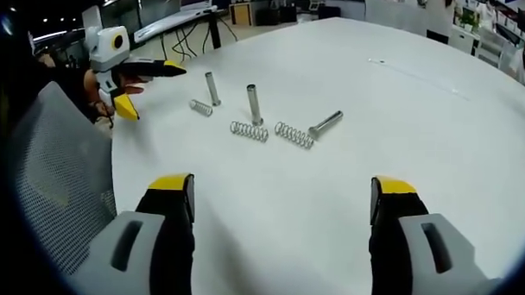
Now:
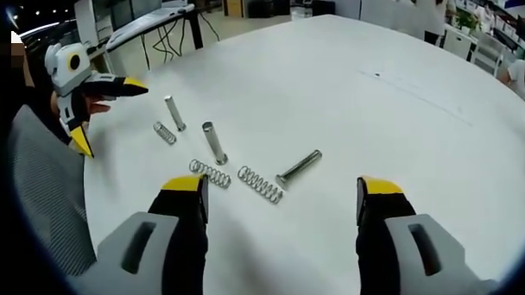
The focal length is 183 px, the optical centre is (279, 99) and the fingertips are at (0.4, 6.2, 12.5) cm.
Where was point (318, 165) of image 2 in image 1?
[340, 122]
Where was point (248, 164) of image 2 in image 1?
[282, 121]
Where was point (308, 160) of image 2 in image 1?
[333, 117]
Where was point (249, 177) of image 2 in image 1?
[285, 129]
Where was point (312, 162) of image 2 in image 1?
[336, 120]
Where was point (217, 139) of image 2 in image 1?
[257, 100]
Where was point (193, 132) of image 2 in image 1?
[229, 104]
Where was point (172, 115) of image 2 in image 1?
[209, 90]
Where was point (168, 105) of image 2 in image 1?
[207, 80]
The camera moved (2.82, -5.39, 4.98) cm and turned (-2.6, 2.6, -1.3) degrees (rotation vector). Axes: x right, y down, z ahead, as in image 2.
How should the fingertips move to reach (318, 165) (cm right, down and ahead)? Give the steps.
In image 1: (340, 122)
Lens distortion: too large to triangulate
Depth by eye ~ 19.6 cm
Right of the camera ~ 4.5 cm
Down from the camera ~ 7.6 cm
From the fingertips = (right, down, depth) - fingertips = (4.5, 7.6, 19.6) - (0.4, 6.2, 12.5) = (4.1, 1.4, 7.1) cm
If I closed now, would that point be between the fingertips? no
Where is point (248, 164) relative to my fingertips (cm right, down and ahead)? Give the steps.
In image 1: (282, 121)
Lens distortion: too large to triangulate
Depth by eye ~ 20.2 cm
Right of the camera ~ -3.6 cm
Down from the camera ~ 7.5 cm
From the fingertips = (right, down, depth) - fingertips = (-3.6, 7.5, 20.2) - (0.4, 6.2, 12.5) = (-4.0, 1.3, 7.7) cm
If I closed now, would that point be between the fingertips? no
